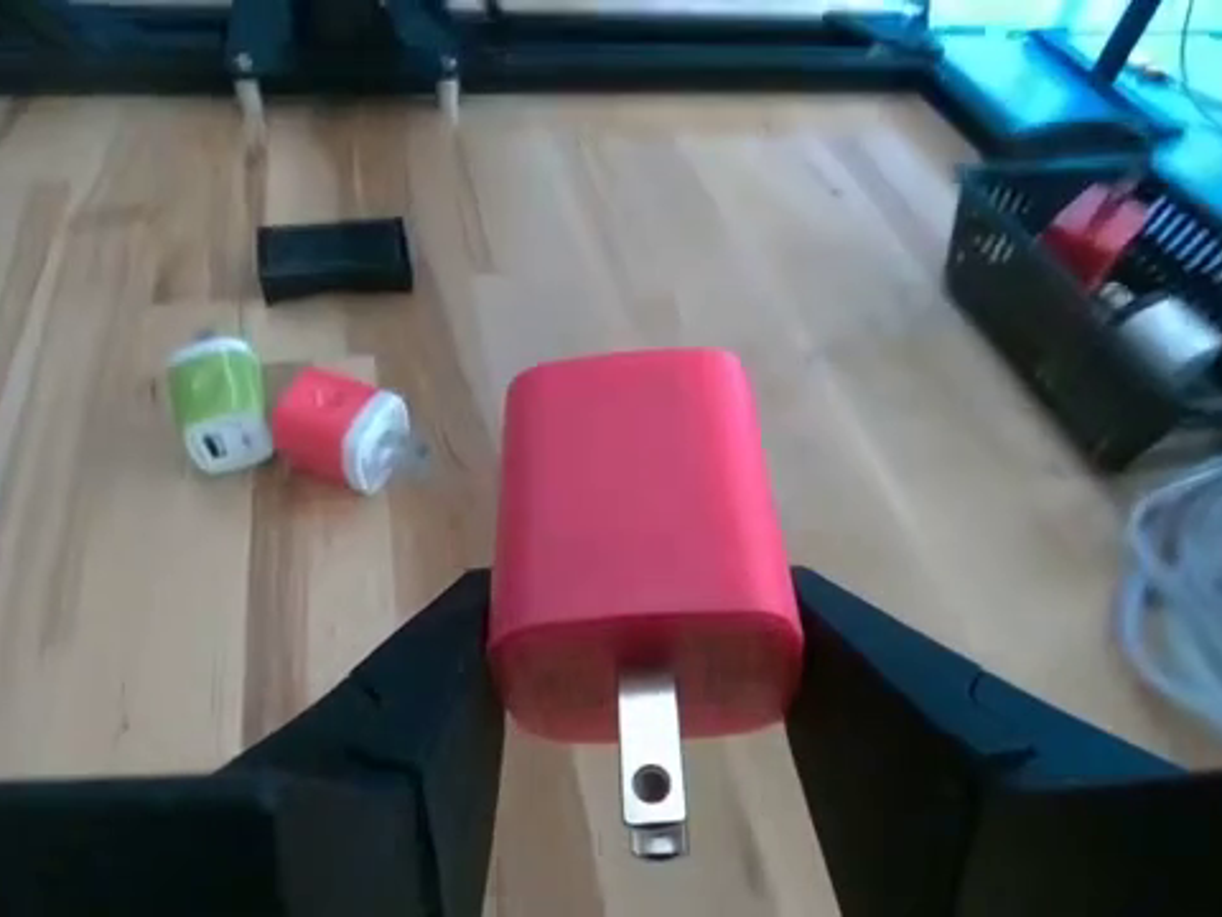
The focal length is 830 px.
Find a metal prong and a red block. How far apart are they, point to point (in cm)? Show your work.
Metal prong: at (647, 752), depth ≈ 7.6 cm
Red block: at (640, 523), depth ≈ 8.1 cm
Offset in the image plane ≈ 2.1 cm
Depth offset = 8.1 − 7.6 = 0.5 cm
Total distance = √(offset in the image plane² + depth offset²) = √(2.1² + 0.5²) = 2.2 cm
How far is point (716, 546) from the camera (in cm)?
8.0
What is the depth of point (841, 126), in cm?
49.5
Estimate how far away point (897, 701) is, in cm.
7.1
